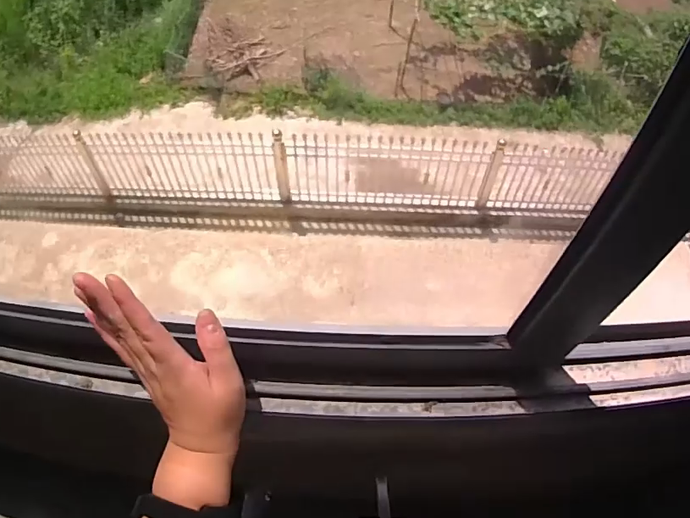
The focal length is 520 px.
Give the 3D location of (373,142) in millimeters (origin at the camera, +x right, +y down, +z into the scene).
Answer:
(343, -1408, 6236)

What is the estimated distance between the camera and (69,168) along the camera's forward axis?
20.189 ft

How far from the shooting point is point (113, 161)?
5.94 meters

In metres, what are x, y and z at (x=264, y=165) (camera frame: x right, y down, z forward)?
(-0.974, -1.124, 6.181)

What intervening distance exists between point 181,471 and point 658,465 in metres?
1.53

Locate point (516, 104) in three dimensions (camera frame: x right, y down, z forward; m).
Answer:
(3.002, -2.649, 8.465)

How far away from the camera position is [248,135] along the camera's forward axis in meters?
5.74

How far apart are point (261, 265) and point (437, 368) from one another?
0.21m

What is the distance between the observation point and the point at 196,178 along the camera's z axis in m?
6.16

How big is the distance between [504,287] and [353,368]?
0.19 meters

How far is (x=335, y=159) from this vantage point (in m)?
6.24

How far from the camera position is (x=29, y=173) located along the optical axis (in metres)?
6.16

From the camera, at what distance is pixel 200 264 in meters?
0.53

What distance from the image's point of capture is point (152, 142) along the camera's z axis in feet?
19.61

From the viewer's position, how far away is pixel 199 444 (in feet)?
1.20

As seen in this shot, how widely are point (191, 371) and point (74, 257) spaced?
10.76 inches
